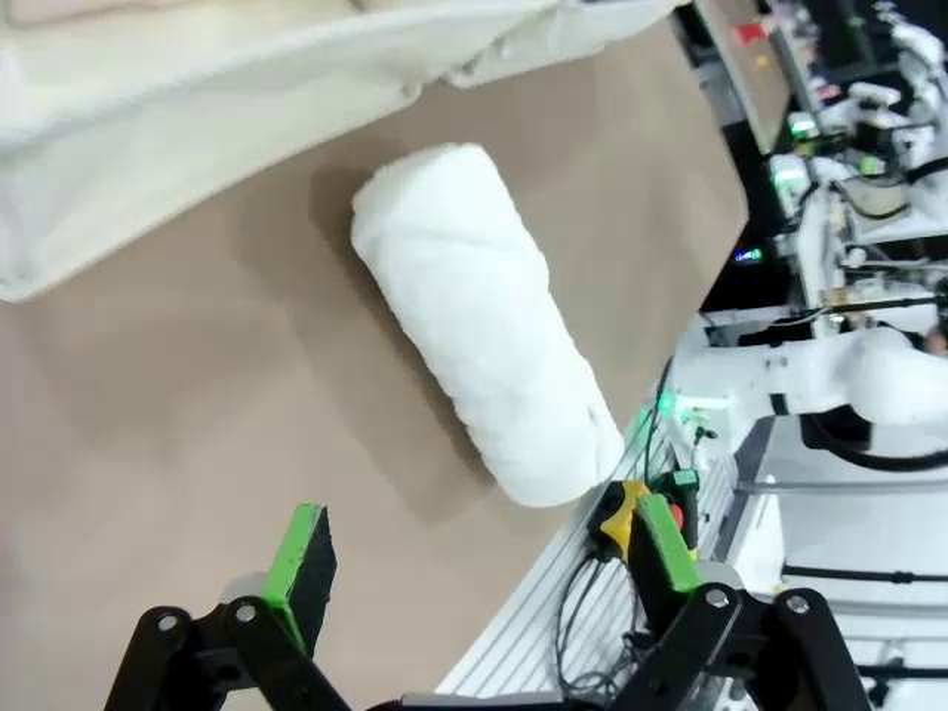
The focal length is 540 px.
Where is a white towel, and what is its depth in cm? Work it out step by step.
Position in the image: (482, 365)
Endpoints: (424, 362), (551, 294)
Apparent size = sqrt((551 - 424)^2 + (362 - 294)^2) = 144 px
Actual size: about 7.6 cm
Distance = focal length * actual size / apparent size = 540 * 7.6 / 144 = 28.5 cm
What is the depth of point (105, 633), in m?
0.179
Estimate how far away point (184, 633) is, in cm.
8.4
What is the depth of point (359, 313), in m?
0.288
